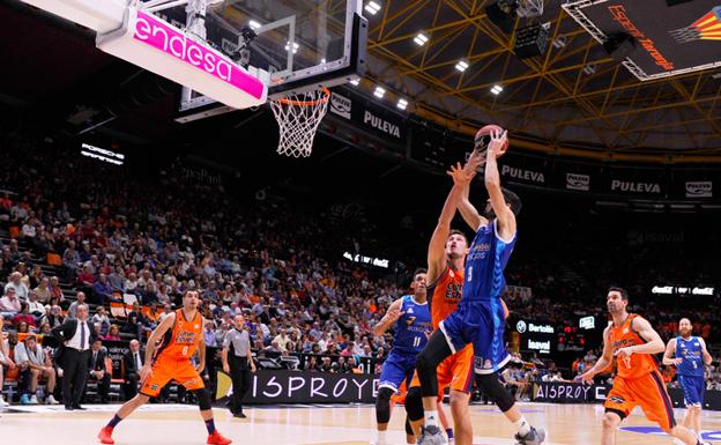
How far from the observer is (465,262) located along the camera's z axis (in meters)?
5.94

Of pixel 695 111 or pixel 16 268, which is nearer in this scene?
pixel 16 268

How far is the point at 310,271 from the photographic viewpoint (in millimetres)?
26375

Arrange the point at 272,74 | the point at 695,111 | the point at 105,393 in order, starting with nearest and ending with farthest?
1. the point at 272,74
2. the point at 105,393
3. the point at 695,111

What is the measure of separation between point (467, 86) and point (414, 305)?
885 inches

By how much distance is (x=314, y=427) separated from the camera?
38.0 ft

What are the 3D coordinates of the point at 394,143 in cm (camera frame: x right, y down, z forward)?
(130, -301, 2759)

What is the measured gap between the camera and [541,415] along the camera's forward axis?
1761 cm

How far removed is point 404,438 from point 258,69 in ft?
17.5

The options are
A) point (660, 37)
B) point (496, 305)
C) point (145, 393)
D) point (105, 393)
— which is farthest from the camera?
point (660, 37)

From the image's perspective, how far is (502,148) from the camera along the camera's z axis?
5.25 metres

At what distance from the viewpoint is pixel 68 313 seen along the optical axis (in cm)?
1408

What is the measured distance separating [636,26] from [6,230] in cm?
1620

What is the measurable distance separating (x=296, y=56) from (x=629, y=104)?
24.9 metres

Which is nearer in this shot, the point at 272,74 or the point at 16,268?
the point at 272,74

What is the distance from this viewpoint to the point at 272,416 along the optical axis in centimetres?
1343

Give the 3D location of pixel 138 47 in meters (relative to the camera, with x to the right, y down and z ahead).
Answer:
(-1.99, -1.56, 6.44)

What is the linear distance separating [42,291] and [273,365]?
17.6 feet

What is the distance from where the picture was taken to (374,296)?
2769 centimetres

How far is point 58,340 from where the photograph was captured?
1298 cm

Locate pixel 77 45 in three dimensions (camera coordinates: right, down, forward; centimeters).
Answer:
(-748, -468, 1909)

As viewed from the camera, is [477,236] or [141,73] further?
[141,73]

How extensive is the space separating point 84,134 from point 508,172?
17693 mm
